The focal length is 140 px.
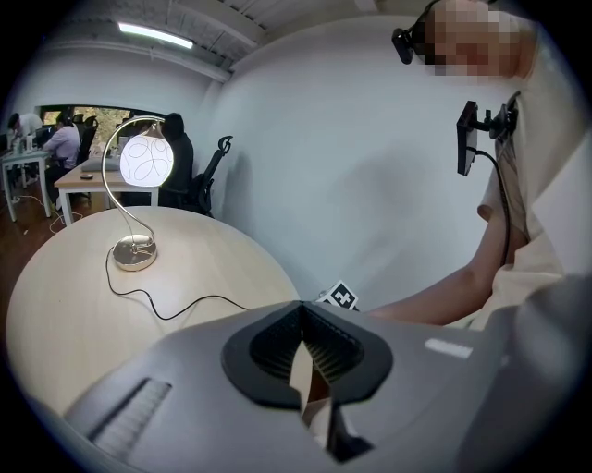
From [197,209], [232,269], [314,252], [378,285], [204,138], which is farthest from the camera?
[204,138]

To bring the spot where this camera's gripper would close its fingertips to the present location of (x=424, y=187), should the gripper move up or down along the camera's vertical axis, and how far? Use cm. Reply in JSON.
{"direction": "up", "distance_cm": 26.5}

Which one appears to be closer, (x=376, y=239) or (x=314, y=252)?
(x=376, y=239)

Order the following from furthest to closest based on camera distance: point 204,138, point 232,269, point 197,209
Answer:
point 204,138
point 197,209
point 232,269

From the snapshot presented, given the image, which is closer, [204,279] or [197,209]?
[204,279]

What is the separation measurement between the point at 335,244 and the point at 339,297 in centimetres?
49.3

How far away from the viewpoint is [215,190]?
1686 millimetres

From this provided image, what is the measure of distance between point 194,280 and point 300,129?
3.481ft

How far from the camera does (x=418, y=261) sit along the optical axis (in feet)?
1.68

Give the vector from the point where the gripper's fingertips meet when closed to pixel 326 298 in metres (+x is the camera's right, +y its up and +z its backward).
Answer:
(0.050, -0.081, -0.164)

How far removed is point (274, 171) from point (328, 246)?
2.289 feet

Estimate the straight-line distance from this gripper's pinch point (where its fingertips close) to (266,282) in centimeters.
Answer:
42.7

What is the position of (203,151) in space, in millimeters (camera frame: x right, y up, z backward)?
(-1721, 1535, -2048)

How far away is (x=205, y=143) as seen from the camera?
201.4 centimetres

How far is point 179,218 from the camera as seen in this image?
1.795 feet

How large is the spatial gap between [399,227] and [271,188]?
881 mm

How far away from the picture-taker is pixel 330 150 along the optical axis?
73.6 centimetres

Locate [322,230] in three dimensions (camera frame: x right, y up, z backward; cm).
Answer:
(14.1, 2.4, -80.3)

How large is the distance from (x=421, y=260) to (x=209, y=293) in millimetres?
829

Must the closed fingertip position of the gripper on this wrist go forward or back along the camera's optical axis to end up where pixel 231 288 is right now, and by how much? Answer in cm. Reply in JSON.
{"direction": "forward", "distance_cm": 29.4}

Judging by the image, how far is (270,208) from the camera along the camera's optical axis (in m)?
1.05

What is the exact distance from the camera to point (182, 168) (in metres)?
0.92

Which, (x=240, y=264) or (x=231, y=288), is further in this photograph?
(x=240, y=264)

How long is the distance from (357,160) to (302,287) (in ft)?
2.78

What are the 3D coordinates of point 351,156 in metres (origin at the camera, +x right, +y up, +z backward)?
(0.289, 0.421, -0.667)

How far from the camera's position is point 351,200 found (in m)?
0.69

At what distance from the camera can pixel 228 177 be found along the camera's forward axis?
1465 millimetres
